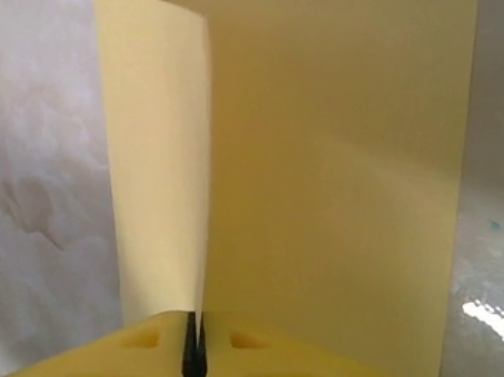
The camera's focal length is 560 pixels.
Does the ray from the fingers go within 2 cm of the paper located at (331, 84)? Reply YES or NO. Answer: NO.
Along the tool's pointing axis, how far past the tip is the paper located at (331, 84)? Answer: 3.5 cm.
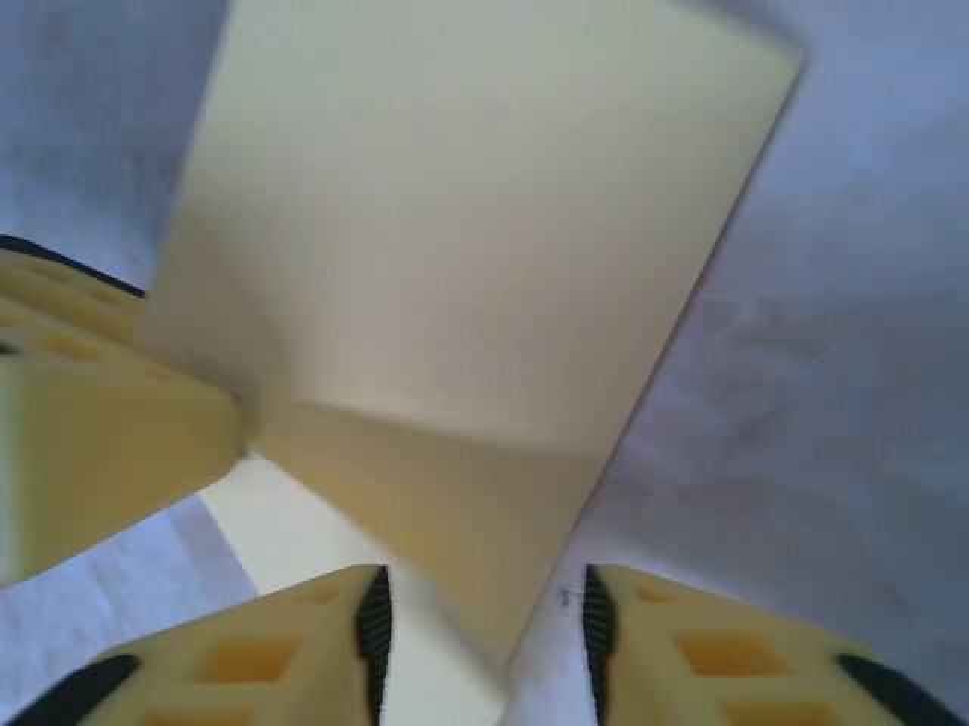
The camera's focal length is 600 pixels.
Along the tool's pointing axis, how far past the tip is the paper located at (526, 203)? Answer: 5.4 cm.
